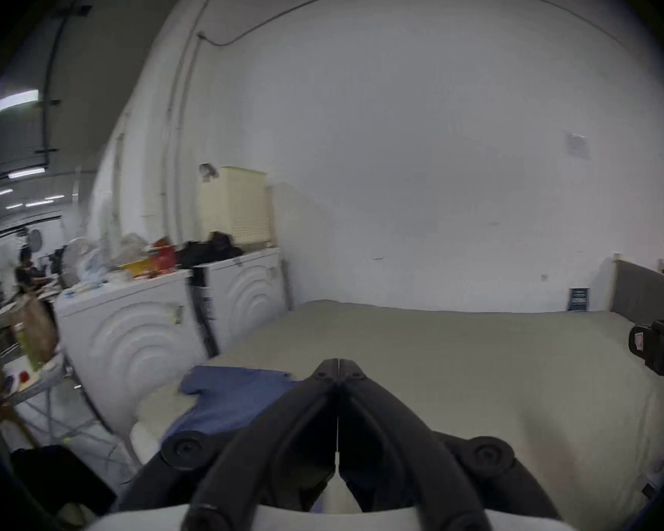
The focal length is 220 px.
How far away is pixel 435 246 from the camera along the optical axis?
1.056 meters

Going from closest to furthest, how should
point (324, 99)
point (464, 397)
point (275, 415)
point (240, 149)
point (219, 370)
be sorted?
point (275, 415)
point (464, 397)
point (219, 370)
point (324, 99)
point (240, 149)

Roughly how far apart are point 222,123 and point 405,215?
67.45 inches

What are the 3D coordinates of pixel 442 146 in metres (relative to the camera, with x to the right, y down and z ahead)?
(0.572, -0.629, 0.936)

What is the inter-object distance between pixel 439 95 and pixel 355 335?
133.6 centimetres

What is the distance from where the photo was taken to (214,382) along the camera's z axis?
57.9 cm

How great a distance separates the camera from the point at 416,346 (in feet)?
2.484

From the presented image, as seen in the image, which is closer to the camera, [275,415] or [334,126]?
[275,415]

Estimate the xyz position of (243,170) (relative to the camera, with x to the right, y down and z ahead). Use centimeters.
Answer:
(-51.5, -54.9, 112.8)

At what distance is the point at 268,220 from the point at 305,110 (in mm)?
780

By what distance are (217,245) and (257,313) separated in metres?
0.409

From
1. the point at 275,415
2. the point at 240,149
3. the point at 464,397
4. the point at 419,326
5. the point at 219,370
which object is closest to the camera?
the point at 275,415

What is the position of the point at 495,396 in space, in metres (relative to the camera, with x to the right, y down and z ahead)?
(0.443, 0.356, 0.408)

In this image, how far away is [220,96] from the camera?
146.0cm

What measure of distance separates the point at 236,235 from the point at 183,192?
2.950ft

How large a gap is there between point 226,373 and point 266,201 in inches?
41.37

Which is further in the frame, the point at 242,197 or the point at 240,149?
the point at 240,149

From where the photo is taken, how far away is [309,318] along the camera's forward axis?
111.2cm

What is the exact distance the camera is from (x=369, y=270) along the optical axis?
1232mm

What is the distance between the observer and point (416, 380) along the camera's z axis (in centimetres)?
55.8

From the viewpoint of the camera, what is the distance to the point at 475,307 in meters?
1.004

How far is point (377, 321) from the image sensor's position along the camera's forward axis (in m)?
1.025
